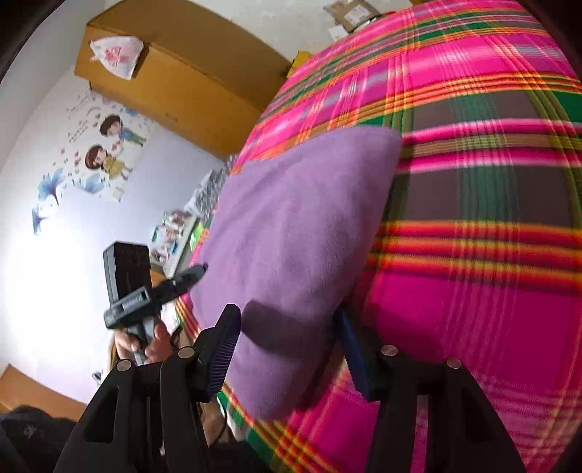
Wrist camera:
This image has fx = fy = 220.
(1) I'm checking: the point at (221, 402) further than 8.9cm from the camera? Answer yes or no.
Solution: Yes.
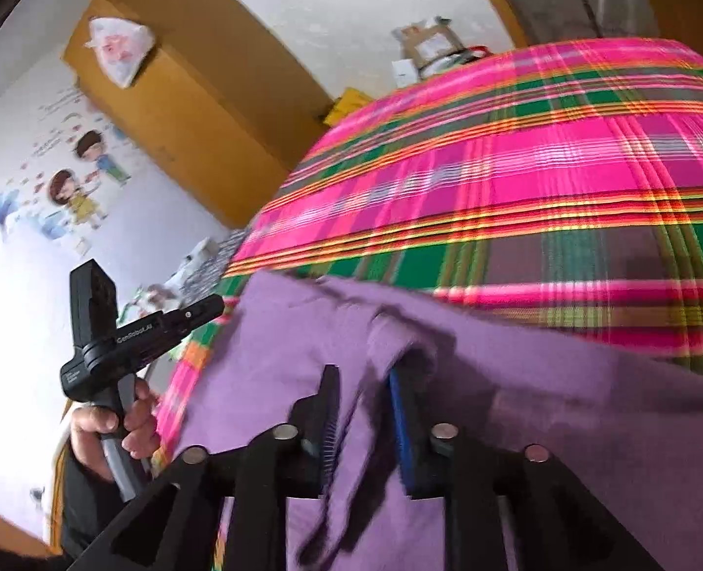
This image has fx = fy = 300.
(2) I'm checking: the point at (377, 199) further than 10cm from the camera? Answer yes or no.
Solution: Yes.
